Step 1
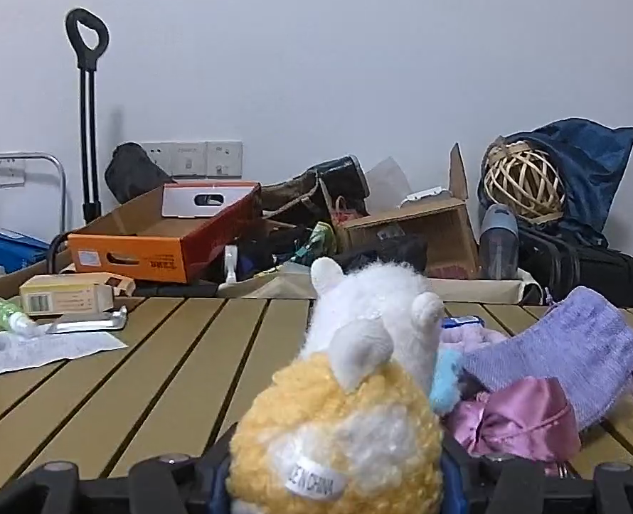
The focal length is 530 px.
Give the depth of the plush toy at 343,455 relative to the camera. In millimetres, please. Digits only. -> 105
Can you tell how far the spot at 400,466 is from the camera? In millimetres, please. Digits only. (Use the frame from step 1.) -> 107
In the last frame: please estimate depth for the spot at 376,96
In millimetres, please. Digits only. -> 1267
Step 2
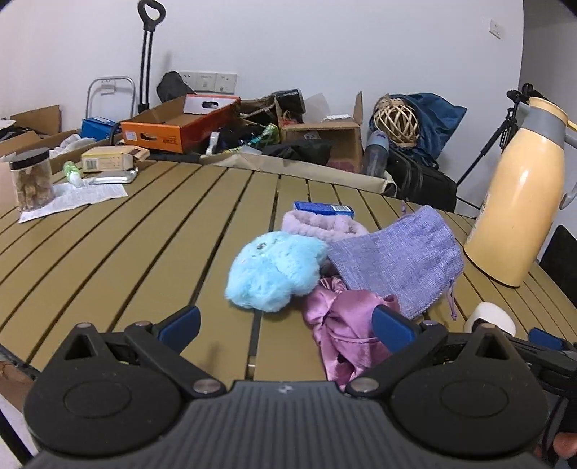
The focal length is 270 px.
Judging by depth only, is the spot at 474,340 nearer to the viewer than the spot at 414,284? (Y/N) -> Y
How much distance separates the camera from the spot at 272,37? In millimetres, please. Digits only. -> 877
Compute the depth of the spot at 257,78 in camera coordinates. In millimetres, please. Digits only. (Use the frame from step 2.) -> 967
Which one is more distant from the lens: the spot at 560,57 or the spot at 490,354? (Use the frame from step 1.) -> spot at 560,57
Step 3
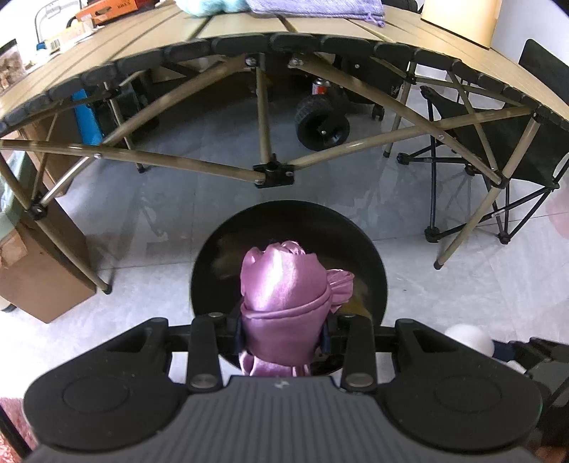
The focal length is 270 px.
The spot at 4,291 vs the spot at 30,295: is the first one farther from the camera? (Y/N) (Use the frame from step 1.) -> Y
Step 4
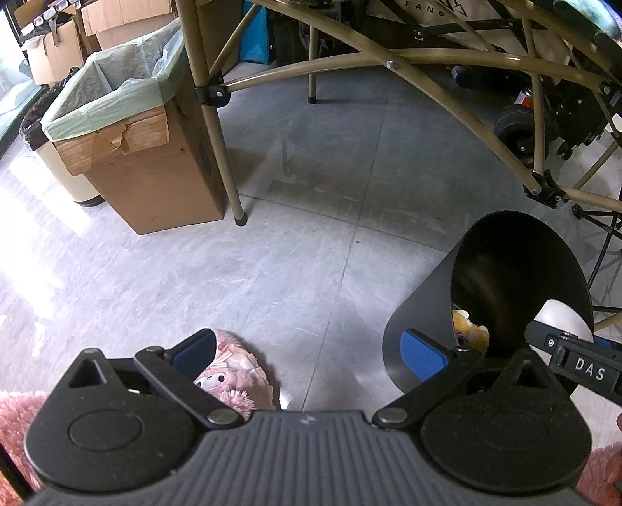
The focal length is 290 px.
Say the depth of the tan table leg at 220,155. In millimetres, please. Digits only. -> 393
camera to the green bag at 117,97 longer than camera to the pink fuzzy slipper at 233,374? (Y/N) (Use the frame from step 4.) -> N
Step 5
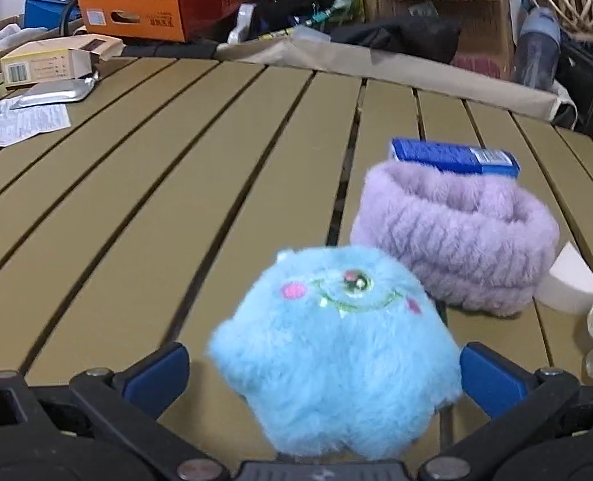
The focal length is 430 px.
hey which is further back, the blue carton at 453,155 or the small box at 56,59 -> small box
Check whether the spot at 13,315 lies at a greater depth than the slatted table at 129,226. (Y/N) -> N
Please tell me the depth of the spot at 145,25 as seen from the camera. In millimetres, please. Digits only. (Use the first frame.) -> 1241
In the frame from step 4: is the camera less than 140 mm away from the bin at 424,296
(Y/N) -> N
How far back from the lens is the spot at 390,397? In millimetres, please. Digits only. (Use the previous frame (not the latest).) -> 443
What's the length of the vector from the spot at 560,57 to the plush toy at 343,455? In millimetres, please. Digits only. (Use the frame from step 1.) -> 1433
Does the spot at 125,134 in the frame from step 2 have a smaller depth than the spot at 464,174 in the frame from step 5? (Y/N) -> N
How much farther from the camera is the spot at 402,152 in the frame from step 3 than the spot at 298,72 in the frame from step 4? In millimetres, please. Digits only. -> 610
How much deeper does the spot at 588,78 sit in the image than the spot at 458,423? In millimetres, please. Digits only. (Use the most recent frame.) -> 291
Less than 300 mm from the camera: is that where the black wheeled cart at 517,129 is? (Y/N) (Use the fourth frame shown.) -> N
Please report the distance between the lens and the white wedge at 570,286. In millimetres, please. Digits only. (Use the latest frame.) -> 200
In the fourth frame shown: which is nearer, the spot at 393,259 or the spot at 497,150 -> spot at 497,150
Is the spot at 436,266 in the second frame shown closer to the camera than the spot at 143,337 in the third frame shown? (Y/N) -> N
